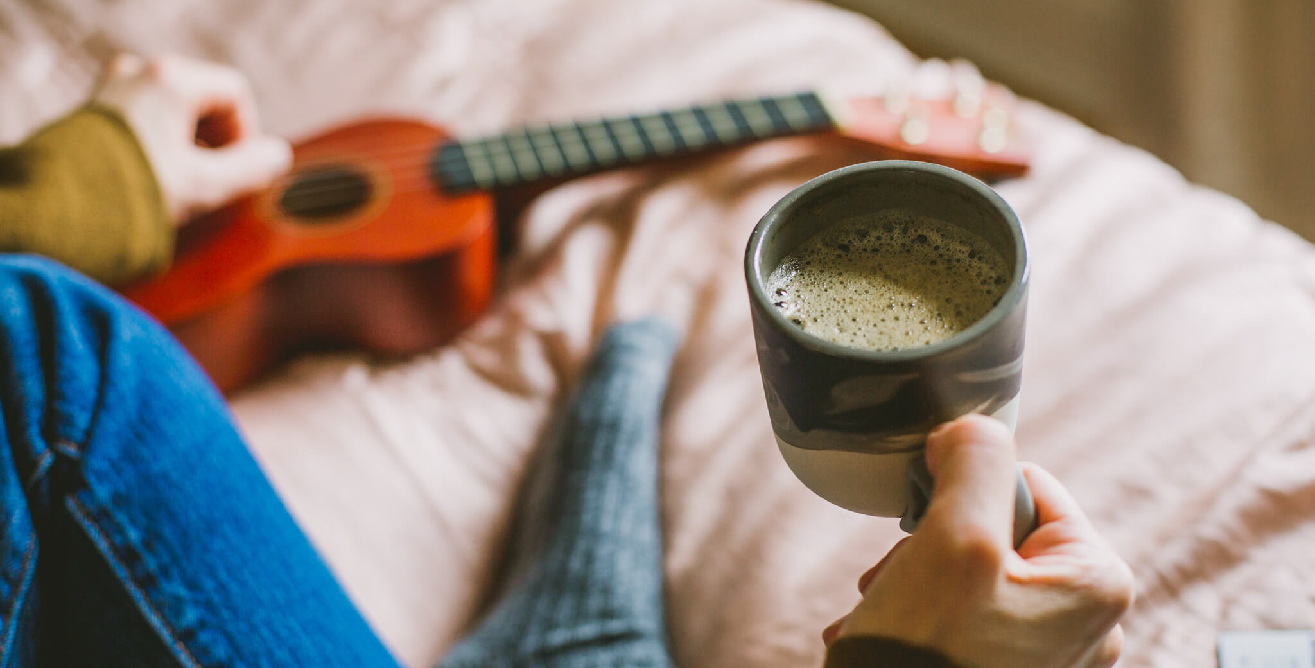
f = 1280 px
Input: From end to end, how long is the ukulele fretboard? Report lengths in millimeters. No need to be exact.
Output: 239
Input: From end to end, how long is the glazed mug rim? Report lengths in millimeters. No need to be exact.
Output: 80
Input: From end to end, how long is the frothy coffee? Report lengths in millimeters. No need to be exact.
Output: 74
